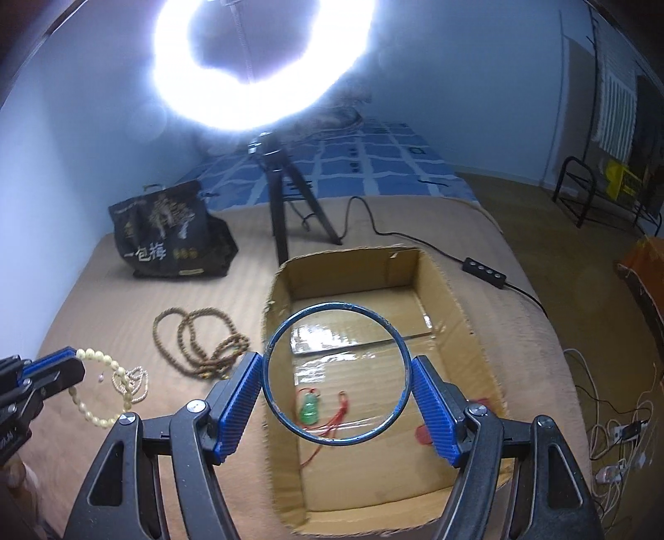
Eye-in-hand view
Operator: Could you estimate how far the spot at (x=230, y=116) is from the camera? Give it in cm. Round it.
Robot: Around 23 cm.
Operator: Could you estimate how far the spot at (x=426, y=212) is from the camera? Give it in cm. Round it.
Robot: Around 46 cm.
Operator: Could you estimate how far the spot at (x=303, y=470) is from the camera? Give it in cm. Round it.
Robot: Around 18 cm.
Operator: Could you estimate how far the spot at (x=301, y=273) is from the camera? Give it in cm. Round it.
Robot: Around 29 cm.
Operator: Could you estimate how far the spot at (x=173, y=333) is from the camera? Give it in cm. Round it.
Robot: Around 30 cm.
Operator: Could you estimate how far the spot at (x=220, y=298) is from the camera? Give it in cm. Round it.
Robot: Around 34 cm.
